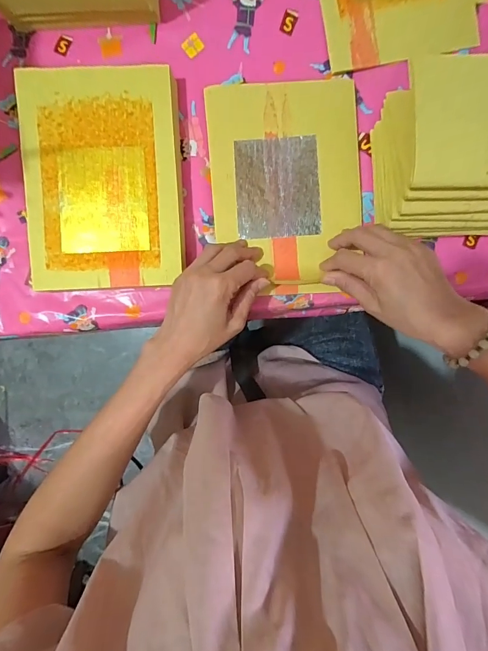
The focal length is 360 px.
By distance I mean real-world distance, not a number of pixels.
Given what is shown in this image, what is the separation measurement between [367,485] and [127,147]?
1.254 ft

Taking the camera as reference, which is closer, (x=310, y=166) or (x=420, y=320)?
(x=420, y=320)

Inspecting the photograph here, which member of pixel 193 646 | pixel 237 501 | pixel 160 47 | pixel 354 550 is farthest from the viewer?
pixel 160 47

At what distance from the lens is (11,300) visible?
407 mm

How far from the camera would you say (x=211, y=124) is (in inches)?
15.41

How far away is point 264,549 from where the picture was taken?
0.655 ft

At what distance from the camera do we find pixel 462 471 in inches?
24.51

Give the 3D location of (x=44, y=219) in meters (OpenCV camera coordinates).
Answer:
(-0.211, -0.112, 0.377)

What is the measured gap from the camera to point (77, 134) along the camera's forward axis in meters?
0.373

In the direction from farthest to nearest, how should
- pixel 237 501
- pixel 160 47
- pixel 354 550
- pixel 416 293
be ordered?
1. pixel 160 47
2. pixel 416 293
3. pixel 237 501
4. pixel 354 550

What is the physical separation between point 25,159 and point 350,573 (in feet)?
1.489

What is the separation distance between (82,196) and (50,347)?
935mm

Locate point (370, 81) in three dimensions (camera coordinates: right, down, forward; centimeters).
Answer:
(14.0, -27.1, 39.6)

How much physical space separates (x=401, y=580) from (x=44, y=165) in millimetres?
456

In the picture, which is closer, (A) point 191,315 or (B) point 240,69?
(A) point 191,315

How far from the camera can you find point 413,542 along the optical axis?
0.613ft

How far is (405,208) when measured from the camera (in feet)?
1.122

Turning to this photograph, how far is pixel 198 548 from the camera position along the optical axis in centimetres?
19.7

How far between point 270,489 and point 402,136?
32.7 centimetres

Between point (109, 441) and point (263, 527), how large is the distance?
17.7 centimetres

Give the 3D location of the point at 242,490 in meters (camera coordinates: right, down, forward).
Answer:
(-0.001, 0.106, 0.230)

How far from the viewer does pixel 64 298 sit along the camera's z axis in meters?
0.412

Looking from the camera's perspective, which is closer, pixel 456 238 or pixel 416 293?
pixel 416 293
